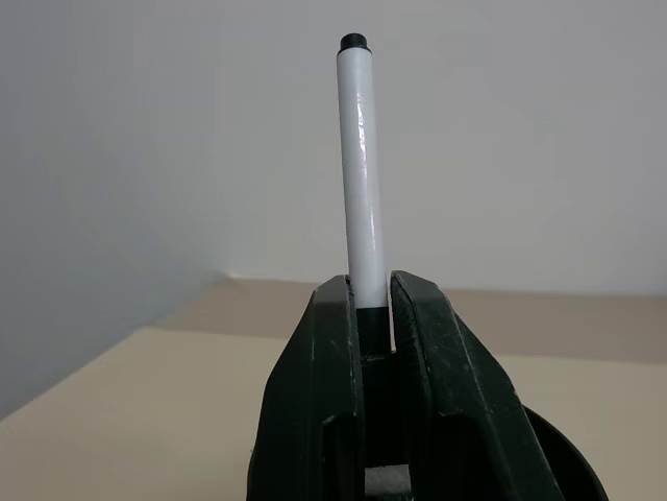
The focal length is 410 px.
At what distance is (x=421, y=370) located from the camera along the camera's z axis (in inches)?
2.48

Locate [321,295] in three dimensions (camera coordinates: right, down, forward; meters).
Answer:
(-0.002, 0.009, 0.084)

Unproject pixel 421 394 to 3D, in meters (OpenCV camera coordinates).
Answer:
(0.013, 0.021, 0.061)

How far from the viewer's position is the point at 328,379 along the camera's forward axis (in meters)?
0.06

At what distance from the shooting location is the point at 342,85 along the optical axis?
99 mm

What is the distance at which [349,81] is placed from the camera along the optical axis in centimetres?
9.7

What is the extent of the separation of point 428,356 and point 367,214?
0.04 meters

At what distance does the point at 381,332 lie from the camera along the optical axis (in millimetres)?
87

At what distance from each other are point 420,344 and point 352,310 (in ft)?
0.06

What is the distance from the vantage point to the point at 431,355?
0.210 feet

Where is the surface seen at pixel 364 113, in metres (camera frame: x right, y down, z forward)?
(0.007, -0.033, 0.097)

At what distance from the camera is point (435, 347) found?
0.07 m

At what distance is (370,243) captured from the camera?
0.308ft

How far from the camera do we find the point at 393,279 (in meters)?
0.09
